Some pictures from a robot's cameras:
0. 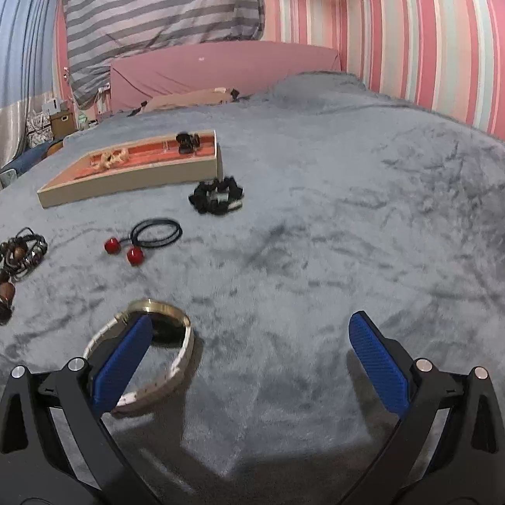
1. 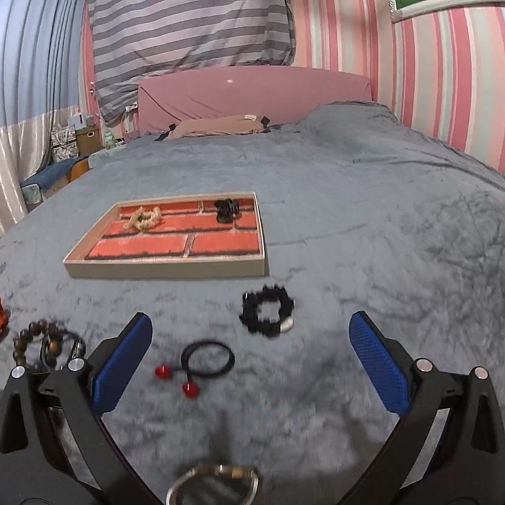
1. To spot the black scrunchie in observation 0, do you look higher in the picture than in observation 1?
yes
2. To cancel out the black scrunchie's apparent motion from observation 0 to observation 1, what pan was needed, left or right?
right
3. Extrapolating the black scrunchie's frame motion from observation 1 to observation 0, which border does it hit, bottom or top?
top
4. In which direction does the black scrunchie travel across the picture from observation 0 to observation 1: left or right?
right
